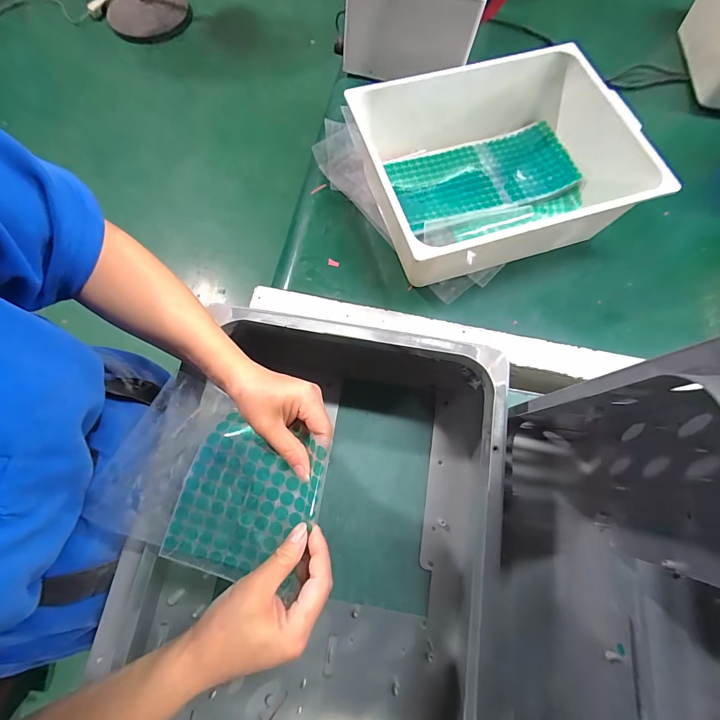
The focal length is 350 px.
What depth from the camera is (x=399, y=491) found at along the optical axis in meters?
0.45

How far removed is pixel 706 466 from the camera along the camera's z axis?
0.30m

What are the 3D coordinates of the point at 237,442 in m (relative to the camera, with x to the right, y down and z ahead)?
(-0.104, 0.070, 0.297)

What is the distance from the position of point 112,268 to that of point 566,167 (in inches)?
25.25

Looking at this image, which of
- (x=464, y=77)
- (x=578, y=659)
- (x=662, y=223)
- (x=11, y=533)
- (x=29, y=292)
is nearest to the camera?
(x=11, y=533)

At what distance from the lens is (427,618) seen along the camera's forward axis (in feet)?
1.34

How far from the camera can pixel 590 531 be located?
43.2 cm

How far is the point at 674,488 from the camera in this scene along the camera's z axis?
1.074 feet

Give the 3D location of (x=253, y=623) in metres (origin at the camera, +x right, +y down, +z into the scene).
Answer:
(-0.070, 0.173, 0.229)

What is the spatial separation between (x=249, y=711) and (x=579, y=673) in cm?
35.7

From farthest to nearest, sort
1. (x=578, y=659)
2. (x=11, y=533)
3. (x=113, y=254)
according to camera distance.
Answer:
(x=578, y=659) → (x=113, y=254) → (x=11, y=533)

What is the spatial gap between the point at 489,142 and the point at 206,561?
0.71 metres

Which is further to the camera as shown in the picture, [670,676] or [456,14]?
[456,14]

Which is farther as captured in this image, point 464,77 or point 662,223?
point 662,223

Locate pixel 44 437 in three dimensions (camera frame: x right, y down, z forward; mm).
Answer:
(-183, 45, 202)

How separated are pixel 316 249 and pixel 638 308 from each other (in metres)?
0.49

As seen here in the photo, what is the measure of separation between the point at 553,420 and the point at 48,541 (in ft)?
1.70

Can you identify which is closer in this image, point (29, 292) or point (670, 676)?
point (29, 292)

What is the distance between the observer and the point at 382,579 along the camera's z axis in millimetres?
417

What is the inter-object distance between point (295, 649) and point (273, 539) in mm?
80

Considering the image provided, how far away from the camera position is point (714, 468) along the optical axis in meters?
0.29

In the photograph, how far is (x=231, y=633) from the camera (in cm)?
22.7

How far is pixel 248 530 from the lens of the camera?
0.29 meters
